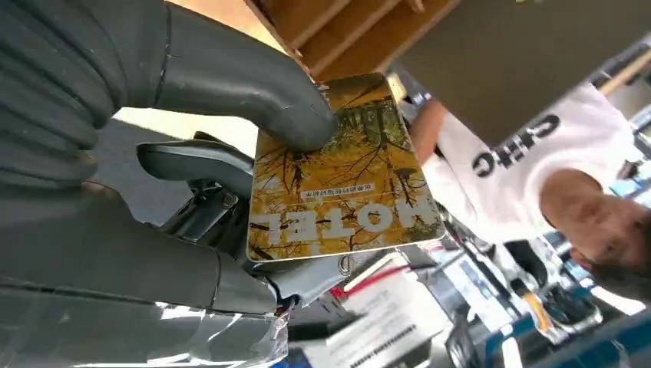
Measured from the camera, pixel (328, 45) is 26.5 centimeters away.
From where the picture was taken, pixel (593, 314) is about 162.4 centimeters away.
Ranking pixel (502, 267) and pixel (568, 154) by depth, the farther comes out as pixel (502, 267).
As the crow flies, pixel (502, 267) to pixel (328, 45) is 173.2 centimeters.
